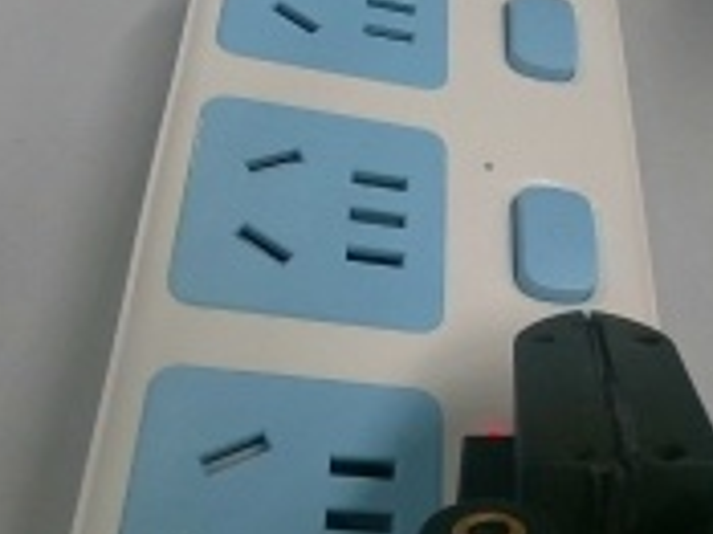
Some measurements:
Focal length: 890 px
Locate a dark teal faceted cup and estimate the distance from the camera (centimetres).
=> dark teal faceted cup not visible
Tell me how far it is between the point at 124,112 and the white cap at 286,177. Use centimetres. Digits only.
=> not in view
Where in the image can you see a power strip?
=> 336,234
